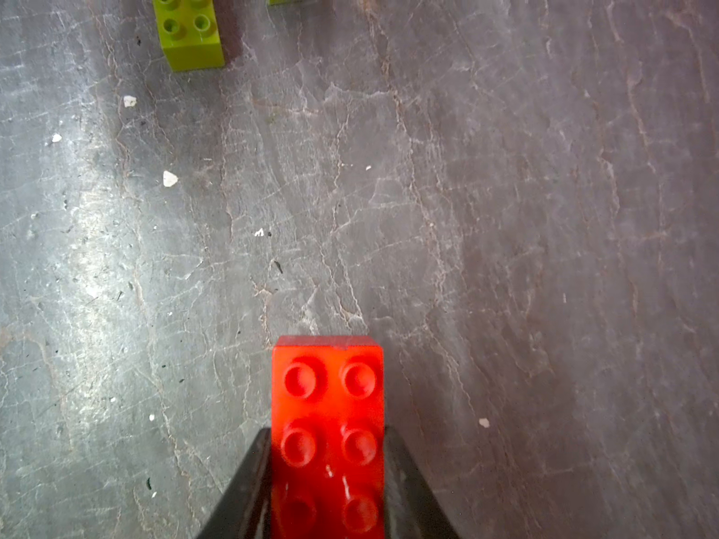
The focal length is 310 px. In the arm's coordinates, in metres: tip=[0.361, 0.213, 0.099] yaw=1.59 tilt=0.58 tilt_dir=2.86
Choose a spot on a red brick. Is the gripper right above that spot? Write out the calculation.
Red brick: pixel (327, 426)
Going straight down, the gripper lands at: (320, 442)
Error right in the picture ~ -0.001 m
Error up in the picture ~ 0.009 m
Picture right, in the arm's axes = (cos(yaw), sin(yaw)) = (cos(1.59), sin(1.59)) = (-0.019, 1.000)
Picture up, in the arm's axes = (-sin(yaw), cos(yaw)) = (-1.000, -0.019)
Move = error right * picture right + error up * picture up = -0.001 * (-0.019, 1.000) + 0.009 * (-1.000, -0.019) = (-0.009, -0.001) m
Goal = tip + move = (0.361, 0.213) + (-0.009, -0.001) = (0.352, 0.212) m
Length of the move = sqrt((-0.009)**2 + (-0.001)**2) = 0.009 m
Lined up (within 0.02 m)? 0.009 < 0.02, so yes
